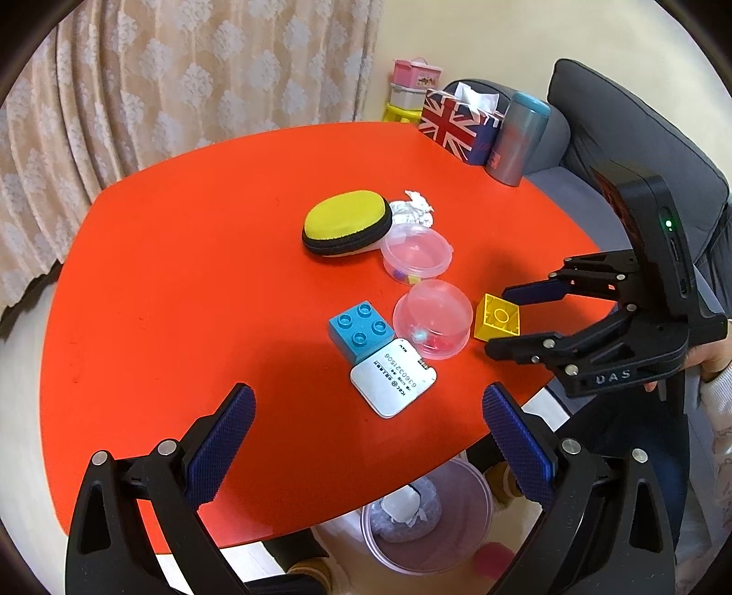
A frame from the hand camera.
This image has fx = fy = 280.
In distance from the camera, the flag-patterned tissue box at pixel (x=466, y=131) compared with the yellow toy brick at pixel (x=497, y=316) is farther.
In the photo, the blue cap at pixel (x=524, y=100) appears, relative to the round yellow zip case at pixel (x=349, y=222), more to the right.
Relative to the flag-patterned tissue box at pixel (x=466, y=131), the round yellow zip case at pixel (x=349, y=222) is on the left in the image.
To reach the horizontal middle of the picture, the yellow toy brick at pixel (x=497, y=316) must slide left.
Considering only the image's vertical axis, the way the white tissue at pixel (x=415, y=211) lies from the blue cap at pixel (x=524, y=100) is down.
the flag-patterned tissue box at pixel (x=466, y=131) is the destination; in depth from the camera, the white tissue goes farther
